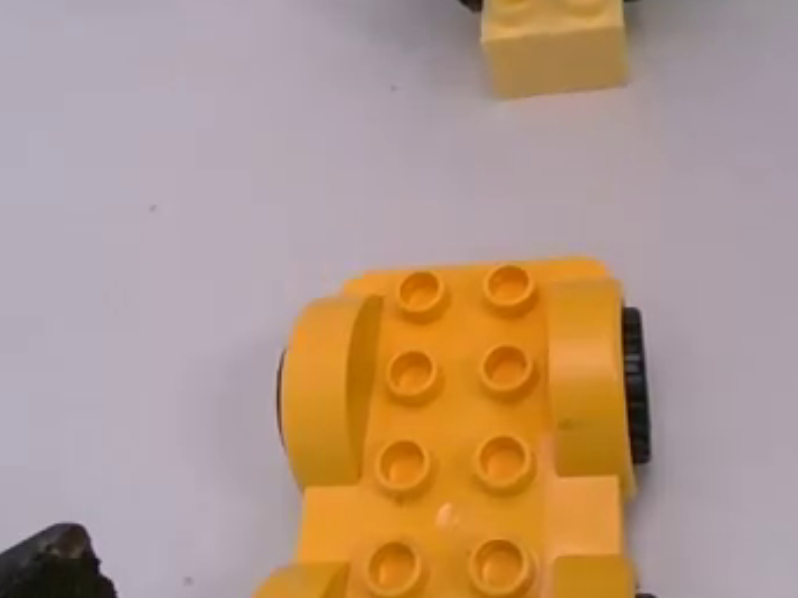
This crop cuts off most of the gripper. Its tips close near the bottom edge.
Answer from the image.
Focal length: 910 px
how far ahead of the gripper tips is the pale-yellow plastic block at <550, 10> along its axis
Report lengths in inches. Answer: Roughly 5.4 in.
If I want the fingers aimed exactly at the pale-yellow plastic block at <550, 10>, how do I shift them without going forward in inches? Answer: Right: 0.1 in, then up: 1.2 in.
